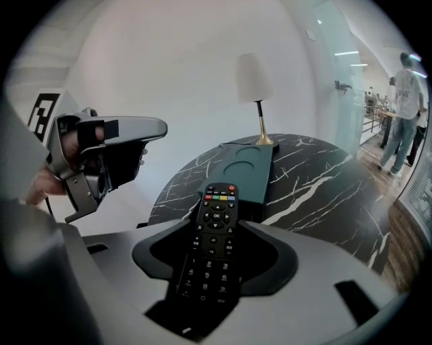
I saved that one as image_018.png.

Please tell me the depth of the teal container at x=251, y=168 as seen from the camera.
24.4 cm.
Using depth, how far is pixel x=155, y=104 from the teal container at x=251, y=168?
65.3 cm.
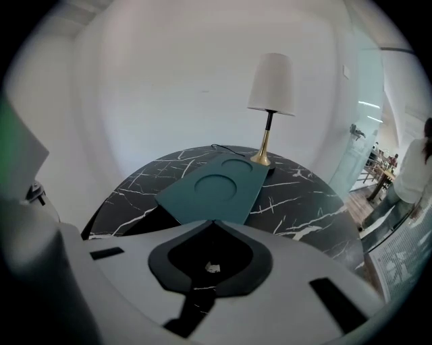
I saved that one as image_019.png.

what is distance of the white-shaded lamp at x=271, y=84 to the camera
19.9 cm.
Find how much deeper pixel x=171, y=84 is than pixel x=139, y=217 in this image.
21.7 cm.
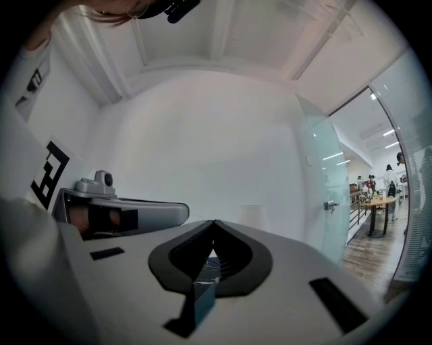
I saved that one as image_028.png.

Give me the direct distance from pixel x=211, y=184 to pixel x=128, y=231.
58.9 cm.
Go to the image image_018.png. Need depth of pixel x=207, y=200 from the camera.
11.1 cm.
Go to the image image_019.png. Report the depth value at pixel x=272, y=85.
19.8 cm.
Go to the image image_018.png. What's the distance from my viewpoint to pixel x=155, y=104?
49.7 cm.
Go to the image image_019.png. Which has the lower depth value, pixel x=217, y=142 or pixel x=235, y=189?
Pixel x=235, y=189.
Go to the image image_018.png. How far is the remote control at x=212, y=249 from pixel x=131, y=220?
166.5 cm.
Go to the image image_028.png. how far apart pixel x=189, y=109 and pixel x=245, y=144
54.2 cm.
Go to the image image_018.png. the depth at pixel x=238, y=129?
61.5 cm.
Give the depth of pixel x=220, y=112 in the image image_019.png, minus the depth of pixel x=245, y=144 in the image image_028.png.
-24.5 cm.
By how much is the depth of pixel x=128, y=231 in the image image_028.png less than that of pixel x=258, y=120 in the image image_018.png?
52.0 cm.
